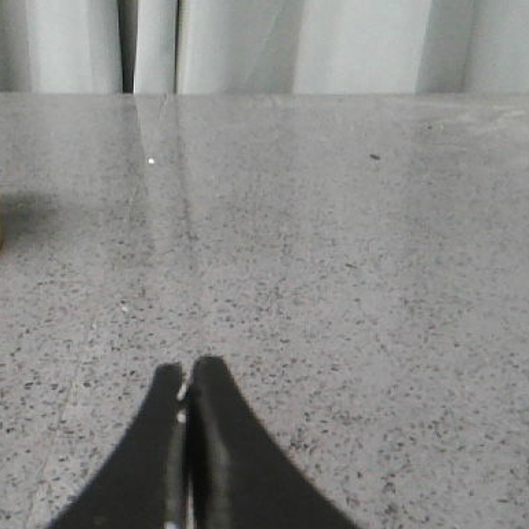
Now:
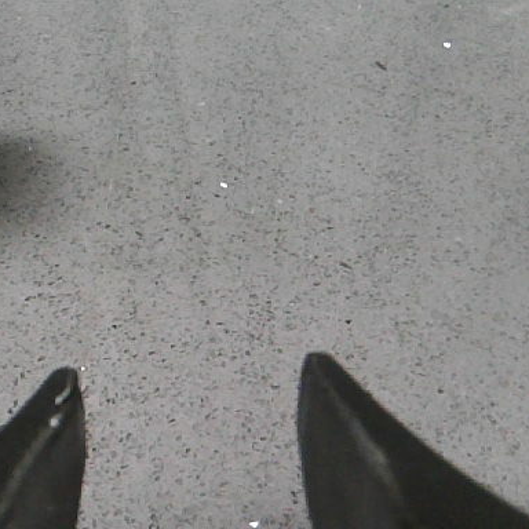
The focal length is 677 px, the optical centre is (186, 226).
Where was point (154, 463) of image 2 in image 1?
hidden
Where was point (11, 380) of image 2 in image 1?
[16, 335]
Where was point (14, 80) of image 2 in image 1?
[43, 164]
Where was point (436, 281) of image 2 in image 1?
[442, 276]
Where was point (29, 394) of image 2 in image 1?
[33, 344]
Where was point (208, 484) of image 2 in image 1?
hidden
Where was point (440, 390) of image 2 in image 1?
[455, 344]
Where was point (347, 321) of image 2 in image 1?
[356, 300]
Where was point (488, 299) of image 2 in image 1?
[496, 287]
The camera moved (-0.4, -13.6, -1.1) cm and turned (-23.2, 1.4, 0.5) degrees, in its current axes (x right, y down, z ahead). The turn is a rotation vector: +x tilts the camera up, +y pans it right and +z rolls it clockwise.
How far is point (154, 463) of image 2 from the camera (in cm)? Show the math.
In image 1: hidden, so can't triangulate
Depth ≈ 26.8 cm
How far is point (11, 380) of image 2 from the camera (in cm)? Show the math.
In image 1: (16, 335)
Lens distortion: small
Corrected for the turn = (16, 335) rotated by (23.2, -1.4, -0.5) degrees = (-5, 58)
Shift in y = 58 - 380 = -322 px
Pixels from centre = 58 - 226 = -168 px
Depth = (focal length · move down - pixels from centre · move ahead) / shift = (677 · (-13.6) - (-168) · (-1.1)) / (-322) = (-9207.2 - 184.8) / (-322) = -9392 / (-322) = 29.2 cm
